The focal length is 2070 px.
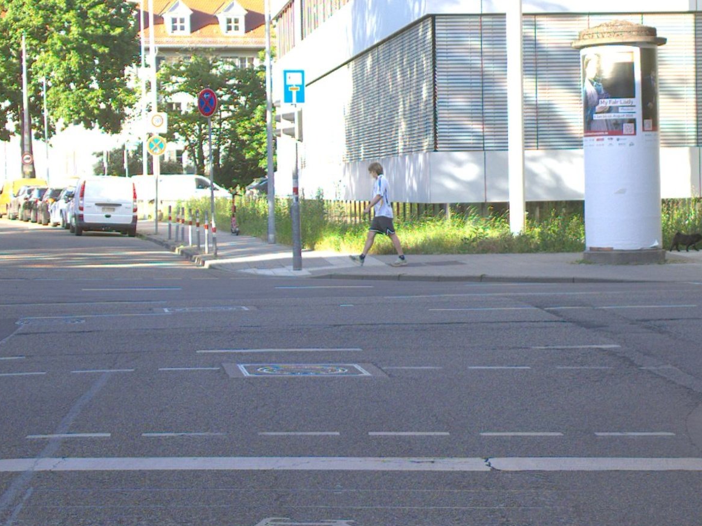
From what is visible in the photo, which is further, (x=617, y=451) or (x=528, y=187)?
(x=528, y=187)

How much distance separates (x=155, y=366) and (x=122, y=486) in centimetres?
646

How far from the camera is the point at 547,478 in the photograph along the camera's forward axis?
1124cm

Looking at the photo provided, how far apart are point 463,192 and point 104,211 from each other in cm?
1875

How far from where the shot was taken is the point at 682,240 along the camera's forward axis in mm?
40241

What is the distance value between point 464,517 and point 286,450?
2.43 m

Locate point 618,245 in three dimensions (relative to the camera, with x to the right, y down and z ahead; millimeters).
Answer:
(4689, -308, 36266)

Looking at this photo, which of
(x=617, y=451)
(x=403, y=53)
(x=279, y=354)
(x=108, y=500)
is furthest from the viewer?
(x=403, y=53)

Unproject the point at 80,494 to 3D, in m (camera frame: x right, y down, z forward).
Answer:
(-1.35, 1.15, 10.38)

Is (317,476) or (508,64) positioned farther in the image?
(508,64)

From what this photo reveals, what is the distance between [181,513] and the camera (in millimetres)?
9866

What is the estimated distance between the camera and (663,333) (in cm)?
2054

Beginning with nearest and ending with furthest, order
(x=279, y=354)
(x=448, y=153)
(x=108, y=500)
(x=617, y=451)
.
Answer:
1. (x=108, y=500)
2. (x=617, y=451)
3. (x=279, y=354)
4. (x=448, y=153)

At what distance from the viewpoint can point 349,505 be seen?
10172 mm

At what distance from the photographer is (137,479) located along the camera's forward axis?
1105 cm

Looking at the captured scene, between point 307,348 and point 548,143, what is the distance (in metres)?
28.7

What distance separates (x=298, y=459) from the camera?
1178cm

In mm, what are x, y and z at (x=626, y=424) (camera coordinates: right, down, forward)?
(1799, 1049, 13544)

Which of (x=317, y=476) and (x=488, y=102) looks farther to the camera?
(x=488, y=102)

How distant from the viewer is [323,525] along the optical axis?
9561 mm

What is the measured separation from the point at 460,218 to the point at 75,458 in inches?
1163

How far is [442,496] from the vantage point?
10624 millimetres

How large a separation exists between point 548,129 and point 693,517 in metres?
37.6
